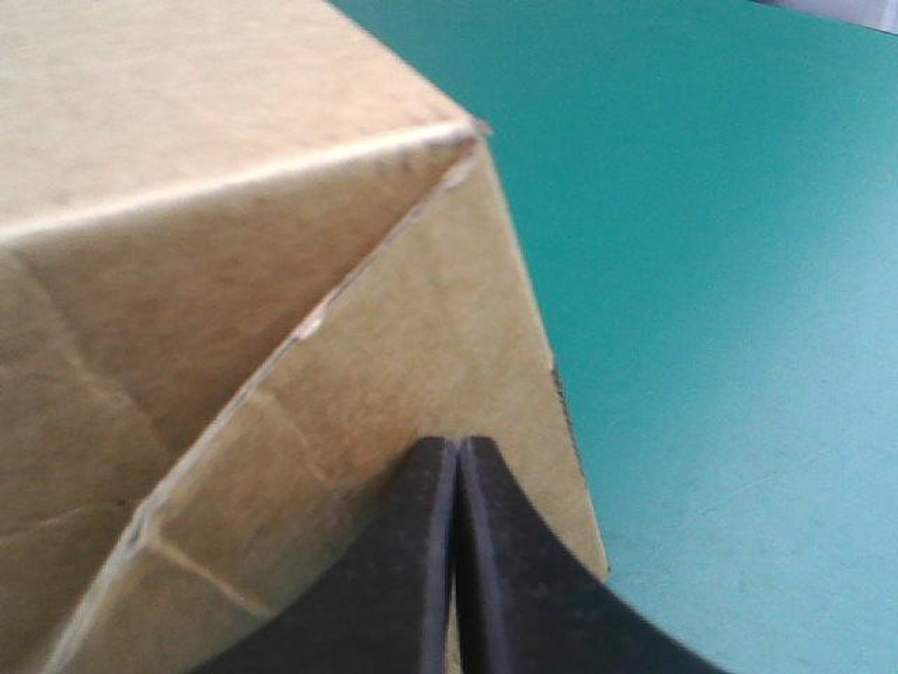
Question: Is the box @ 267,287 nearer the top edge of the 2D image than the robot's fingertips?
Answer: Yes

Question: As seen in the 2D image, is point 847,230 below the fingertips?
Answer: No

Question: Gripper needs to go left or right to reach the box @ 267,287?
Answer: Left

